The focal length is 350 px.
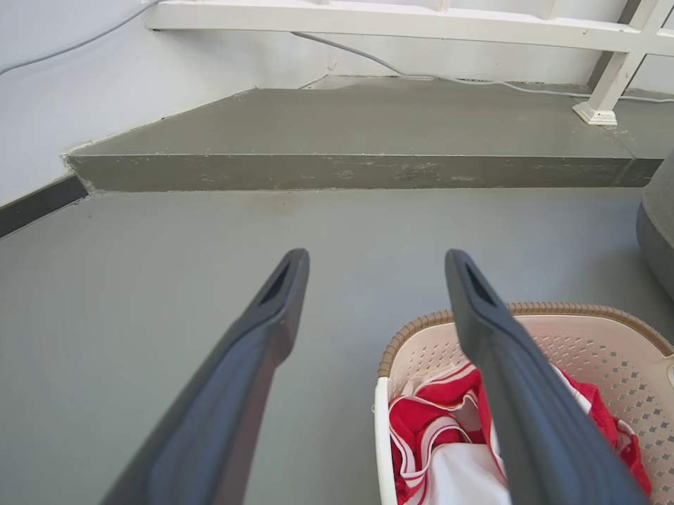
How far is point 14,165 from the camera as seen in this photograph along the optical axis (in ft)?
1.670

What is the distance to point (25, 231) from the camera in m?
0.557

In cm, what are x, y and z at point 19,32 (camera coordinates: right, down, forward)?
(-40.2, -27.8, 42.5)

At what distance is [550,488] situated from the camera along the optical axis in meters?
0.048

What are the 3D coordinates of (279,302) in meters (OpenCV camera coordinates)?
(-0.014, 0.012, 0.085)

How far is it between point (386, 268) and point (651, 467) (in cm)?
36.3

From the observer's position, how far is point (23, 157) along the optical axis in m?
0.512

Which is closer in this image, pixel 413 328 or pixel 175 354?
pixel 413 328

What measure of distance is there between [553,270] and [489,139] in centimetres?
27.1

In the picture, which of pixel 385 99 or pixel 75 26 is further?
pixel 385 99

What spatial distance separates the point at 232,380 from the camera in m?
0.067

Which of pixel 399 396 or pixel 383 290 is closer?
pixel 399 396

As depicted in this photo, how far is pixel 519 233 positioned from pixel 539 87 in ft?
1.562

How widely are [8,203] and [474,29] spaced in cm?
78.7

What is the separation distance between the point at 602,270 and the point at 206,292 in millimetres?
604

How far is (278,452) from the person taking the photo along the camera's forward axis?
36.6 cm

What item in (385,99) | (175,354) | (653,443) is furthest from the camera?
(385,99)

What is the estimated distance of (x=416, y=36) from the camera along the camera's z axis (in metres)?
0.543

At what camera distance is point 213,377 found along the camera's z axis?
67mm

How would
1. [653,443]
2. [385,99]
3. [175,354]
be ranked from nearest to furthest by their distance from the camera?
[653,443] < [175,354] < [385,99]

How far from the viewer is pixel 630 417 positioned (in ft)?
1.022

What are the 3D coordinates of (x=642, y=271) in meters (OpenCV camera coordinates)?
(0.493, 0.032, 0.503)

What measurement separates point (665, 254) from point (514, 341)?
1.798ft
